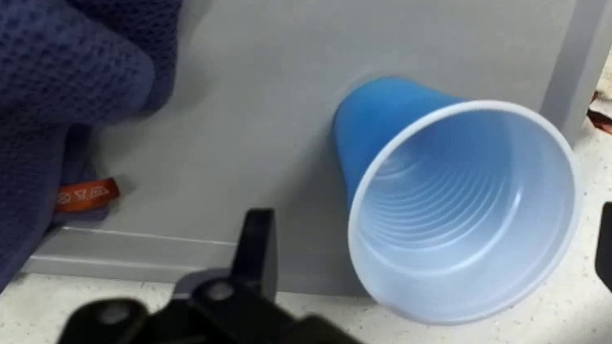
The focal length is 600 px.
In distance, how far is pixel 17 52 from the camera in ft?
0.61

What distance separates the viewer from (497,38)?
321 millimetres

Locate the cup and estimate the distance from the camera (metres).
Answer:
(452, 217), 0.284 metres

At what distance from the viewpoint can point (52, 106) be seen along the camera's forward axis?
0.704ft

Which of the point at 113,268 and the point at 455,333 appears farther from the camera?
the point at 455,333

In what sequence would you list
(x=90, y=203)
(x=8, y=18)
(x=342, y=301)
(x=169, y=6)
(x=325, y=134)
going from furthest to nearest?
(x=342, y=301) → (x=325, y=134) → (x=90, y=203) → (x=169, y=6) → (x=8, y=18)

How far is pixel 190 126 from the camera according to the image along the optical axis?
0.32m

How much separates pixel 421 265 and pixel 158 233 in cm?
15.2

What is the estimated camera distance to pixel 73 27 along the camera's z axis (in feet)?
0.63

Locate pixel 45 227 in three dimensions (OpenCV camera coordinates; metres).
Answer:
(-0.126, 0.027, 0.297)

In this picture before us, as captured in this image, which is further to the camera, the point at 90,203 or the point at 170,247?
the point at 170,247

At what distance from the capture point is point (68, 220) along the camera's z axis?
310 millimetres

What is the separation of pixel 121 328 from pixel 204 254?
0.24 meters

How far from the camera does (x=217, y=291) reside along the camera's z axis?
0.381ft

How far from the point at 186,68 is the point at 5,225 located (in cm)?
11.2

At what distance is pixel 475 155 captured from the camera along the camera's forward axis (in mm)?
281

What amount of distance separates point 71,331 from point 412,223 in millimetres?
209

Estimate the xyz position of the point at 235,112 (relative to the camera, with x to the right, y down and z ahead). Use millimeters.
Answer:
(-37, -31, 318)
